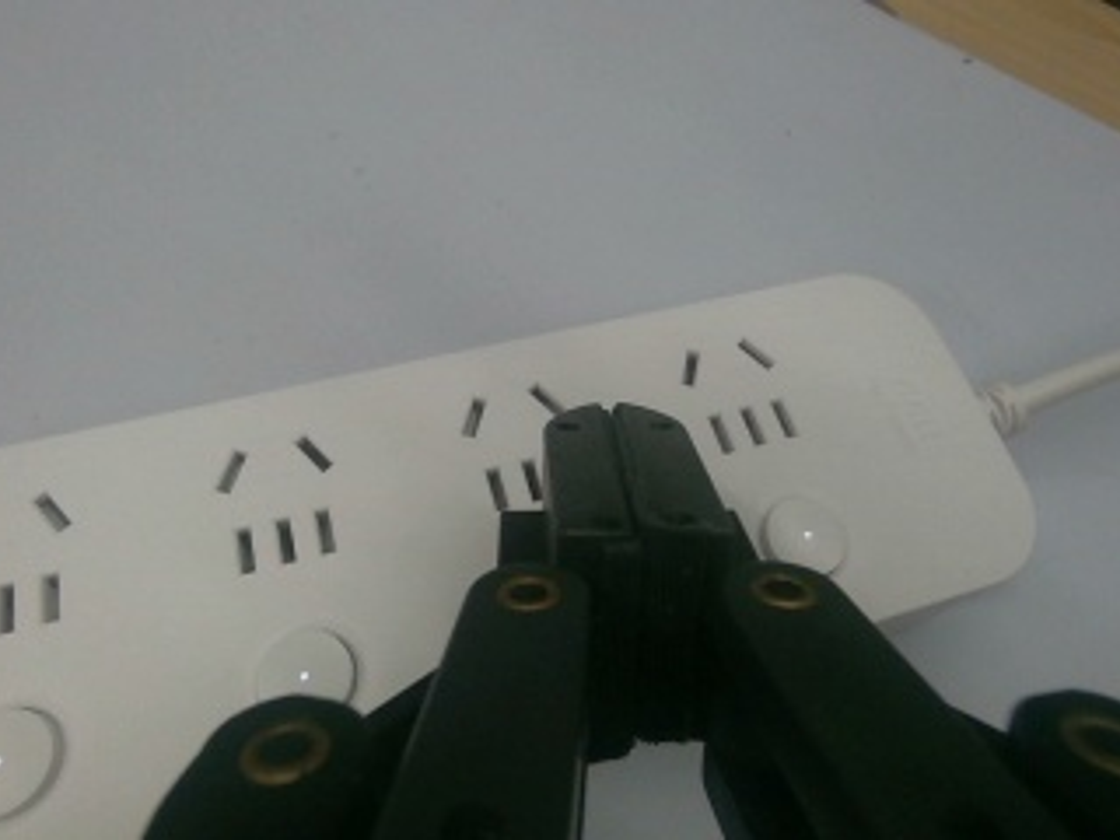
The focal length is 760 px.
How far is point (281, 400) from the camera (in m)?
0.13
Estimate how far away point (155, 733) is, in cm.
10.8
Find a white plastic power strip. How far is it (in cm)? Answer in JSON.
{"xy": [362, 526], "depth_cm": 12.4}
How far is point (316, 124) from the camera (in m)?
0.20
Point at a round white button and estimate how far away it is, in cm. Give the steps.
Position in the image: (803, 530)
Edge pixels: (763, 522), (845, 544)
Apparent size = sqrt((845 - 763)^2 + (544 - 522)^2) = 85 px
Real size ≈ 1.4 cm
Depth = focal length * real size / apparent size = 760 * 1.4 / 85 = 12.5 cm
